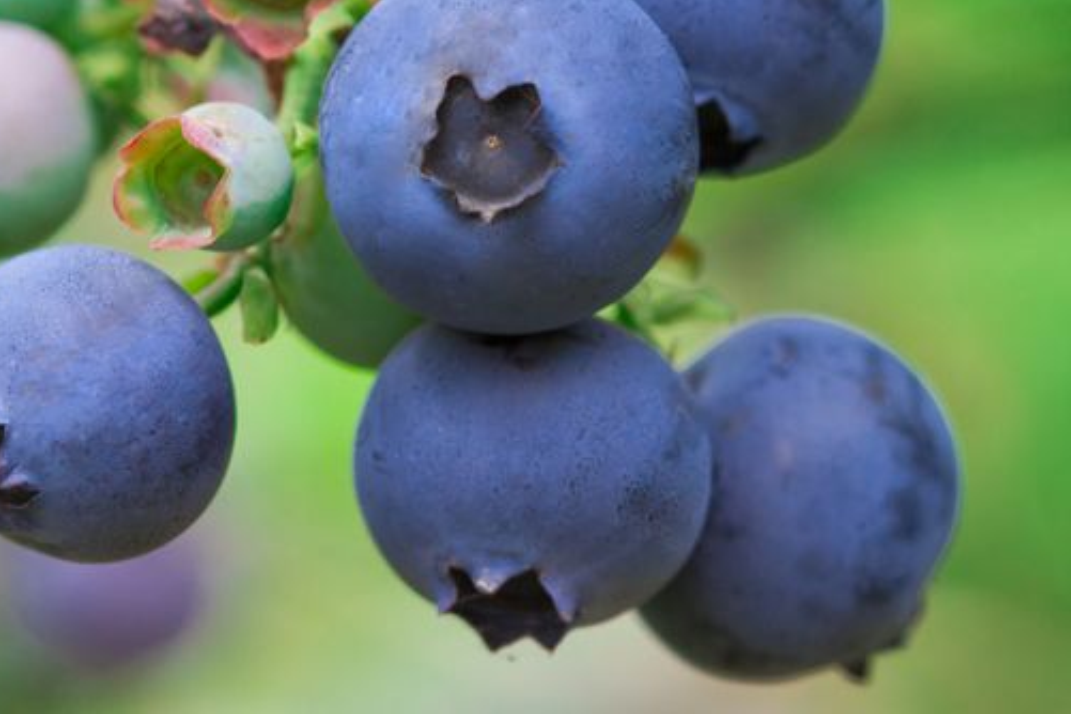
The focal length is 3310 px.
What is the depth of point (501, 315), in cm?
13.1
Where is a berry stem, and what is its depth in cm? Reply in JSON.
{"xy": [317, 60], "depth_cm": 14.0}
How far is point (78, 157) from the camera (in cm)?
15.5
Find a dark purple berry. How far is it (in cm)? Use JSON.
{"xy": [811, 505], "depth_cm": 15.0}
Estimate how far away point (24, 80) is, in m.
0.153
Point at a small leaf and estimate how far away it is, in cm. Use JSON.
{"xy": [259, 306], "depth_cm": 14.0}
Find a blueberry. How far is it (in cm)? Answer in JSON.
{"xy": [509, 142], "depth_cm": 12.9}
